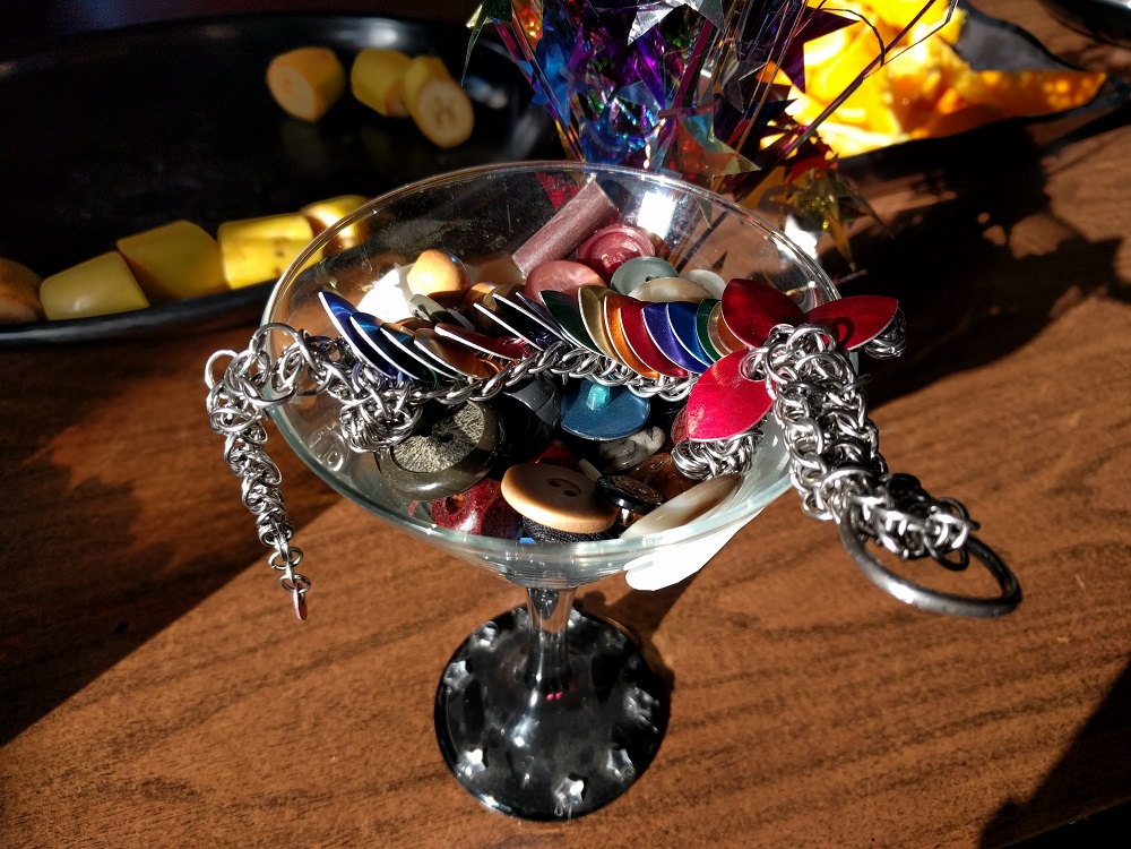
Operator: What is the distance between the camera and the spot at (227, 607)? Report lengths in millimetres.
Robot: ~306 millimetres
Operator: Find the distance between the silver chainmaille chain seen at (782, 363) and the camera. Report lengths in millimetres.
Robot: ~196 millimetres
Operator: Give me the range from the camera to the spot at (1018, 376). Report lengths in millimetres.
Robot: ~372 millimetres
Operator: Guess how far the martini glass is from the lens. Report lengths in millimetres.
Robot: ~302 millimetres
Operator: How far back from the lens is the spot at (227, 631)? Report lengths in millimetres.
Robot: ~301 millimetres
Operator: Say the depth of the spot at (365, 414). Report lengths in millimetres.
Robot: ~222 millimetres
